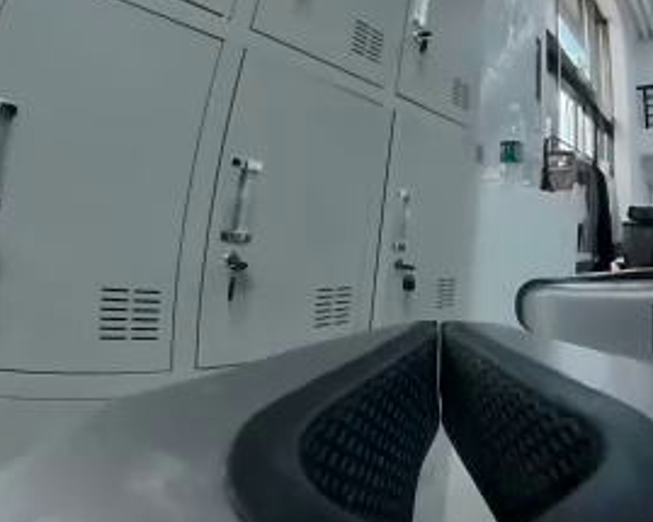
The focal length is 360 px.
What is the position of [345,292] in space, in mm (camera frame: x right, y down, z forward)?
(31, 51, 615)

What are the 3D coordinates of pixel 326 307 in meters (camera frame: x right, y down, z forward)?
(-0.001, 0.072, 0.597)

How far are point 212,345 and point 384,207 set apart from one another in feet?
1.135

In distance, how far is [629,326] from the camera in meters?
0.115

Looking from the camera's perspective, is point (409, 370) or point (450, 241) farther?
point (450, 241)

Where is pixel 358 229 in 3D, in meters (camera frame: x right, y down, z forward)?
(0.050, -0.050, 0.608)

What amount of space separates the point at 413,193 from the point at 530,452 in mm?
635

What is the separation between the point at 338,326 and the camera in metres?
0.614

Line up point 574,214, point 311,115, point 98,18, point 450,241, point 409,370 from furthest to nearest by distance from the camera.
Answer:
point 574,214, point 450,241, point 311,115, point 98,18, point 409,370

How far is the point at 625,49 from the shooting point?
13.167 feet

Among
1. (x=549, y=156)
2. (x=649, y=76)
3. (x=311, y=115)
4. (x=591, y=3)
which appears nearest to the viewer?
(x=311, y=115)

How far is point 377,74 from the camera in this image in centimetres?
57.5

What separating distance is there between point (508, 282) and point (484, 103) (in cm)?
45.9

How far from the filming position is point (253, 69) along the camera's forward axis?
457 millimetres

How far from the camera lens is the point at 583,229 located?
6.733 ft

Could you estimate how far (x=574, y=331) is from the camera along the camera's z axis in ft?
0.439

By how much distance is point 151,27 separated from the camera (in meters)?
0.374

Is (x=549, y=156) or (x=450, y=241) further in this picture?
(x=549, y=156)

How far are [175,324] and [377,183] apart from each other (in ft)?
1.221

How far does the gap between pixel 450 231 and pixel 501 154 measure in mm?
299

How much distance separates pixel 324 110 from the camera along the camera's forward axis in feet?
1.743

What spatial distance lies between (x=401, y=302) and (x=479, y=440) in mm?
610

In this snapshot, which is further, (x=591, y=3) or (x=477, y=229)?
(x=591, y=3)
